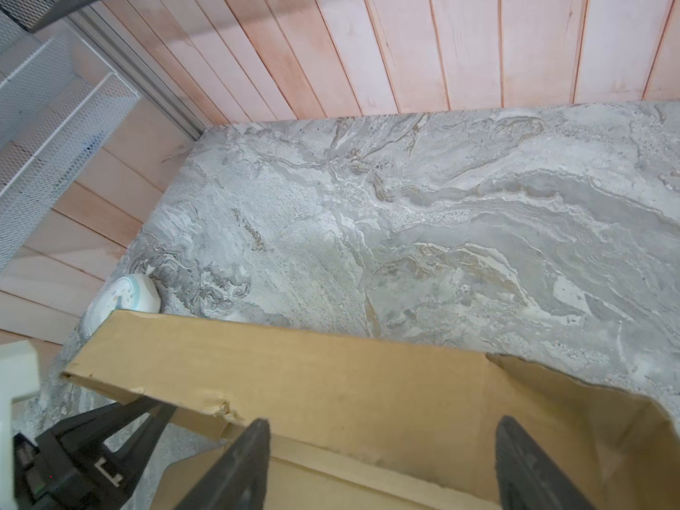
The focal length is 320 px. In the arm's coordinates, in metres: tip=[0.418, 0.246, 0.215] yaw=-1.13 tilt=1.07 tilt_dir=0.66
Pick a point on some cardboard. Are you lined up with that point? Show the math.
Cardboard: pixel (401, 406)
Spot straight below the gripper: (420, 444)
Error right in the image ≈ -0.009 m
Error up in the image ≈ 0.014 m
Image right, in the arm's axes = (cos(yaw), sin(yaw)) = (cos(-1.13), sin(-1.13)) = (0.427, -0.904)
Image up, in the arm's axes = (-sin(yaw), cos(yaw)) = (0.904, 0.427)
Move = error right * image right + error up * image up = -0.009 * (0.427, -0.904) + 0.014 * (0.904, 0.427) = (0.009, 0.014) m
New position = tip + move = (0.418, 0.246) + (0.009, 0.014) = (0.427, 0.260) m
Length of the move = sqrt(0.009^2 + 0.014^2) = 0.017 m
Lined up (within 0.02 m)? 0.017 < 0.02, so yes
